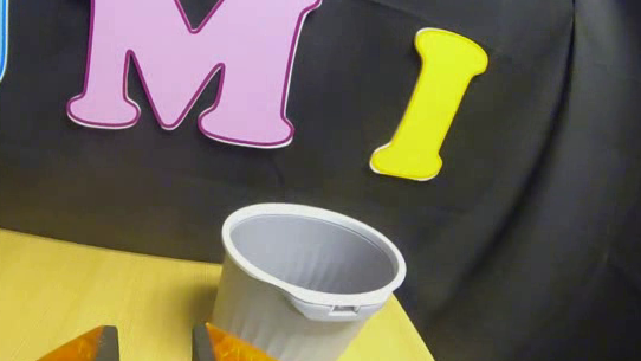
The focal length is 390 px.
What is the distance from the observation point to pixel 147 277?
22.92 inches

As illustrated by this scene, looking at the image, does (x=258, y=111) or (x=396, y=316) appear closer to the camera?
(x=258, y=111)

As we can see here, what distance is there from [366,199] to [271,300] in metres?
0.352

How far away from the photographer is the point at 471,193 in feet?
2.381

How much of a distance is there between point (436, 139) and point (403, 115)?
8.6 cm

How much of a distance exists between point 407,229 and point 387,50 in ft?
1.224

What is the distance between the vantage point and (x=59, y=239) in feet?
1.864

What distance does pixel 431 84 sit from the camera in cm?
58.0

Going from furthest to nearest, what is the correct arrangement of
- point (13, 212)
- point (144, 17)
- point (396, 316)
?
1. point (396, 316)
2. point (13, 212)
3. point (144, 17)

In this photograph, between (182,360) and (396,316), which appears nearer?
(182,360)

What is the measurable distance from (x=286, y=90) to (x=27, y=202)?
48.6cm

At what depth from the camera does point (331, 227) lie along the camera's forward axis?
55.2 cm

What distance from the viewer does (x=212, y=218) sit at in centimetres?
60.9

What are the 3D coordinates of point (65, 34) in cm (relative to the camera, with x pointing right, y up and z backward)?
(-32.1, 22.9, -38.5)

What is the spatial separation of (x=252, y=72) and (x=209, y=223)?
29.2 cm

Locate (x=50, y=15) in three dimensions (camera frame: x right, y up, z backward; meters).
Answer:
(-0.335, 0.259, -0.362)

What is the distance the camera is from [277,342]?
14.62 inches

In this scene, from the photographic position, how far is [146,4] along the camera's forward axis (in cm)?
39.9

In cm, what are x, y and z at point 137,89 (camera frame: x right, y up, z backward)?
(-24.3, 14.5, -45.8)

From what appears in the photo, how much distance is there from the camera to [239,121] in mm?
529

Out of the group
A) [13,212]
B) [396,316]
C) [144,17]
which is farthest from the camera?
[396,316]

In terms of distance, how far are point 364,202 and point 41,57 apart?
0.581 meters
